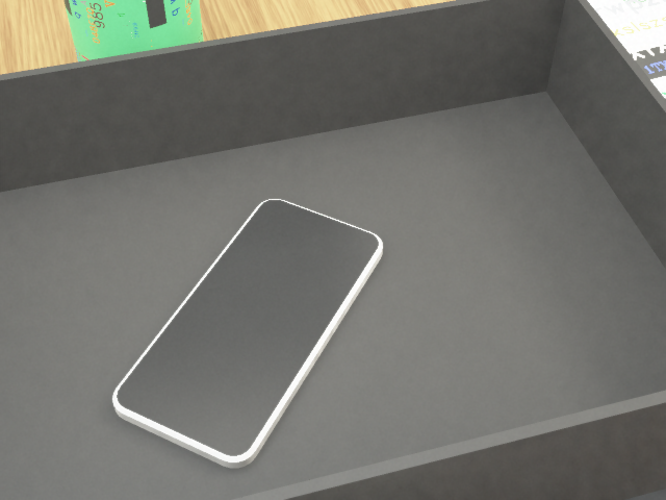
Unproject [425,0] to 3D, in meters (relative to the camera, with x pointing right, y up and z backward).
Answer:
(0.062, 0.167, -0.661)

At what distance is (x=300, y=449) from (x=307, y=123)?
20.4 cm

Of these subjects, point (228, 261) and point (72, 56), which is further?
point (72, 56)

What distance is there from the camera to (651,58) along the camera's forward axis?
559 millimetres

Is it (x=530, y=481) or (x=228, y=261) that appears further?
(x=228, y=261)

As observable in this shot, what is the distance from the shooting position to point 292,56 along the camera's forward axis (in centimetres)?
52.1

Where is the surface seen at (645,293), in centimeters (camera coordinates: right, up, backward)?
(15.5, -2.1, -48.8)

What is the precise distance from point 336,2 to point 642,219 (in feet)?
0.862

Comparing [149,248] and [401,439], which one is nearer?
[401,439]

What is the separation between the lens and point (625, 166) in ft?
1.695

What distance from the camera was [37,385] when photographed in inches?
17.70

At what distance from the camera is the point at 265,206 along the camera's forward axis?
0.515 metres

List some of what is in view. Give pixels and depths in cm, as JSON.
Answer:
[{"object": "phone", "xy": [249, 332], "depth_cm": 46.0}]

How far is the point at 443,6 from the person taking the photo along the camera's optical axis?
1.726 ft

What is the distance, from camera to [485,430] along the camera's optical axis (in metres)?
0.435

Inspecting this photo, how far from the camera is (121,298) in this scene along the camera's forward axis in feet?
1.588

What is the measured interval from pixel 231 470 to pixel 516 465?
0.413 feet

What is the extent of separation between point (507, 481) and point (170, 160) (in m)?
0.274
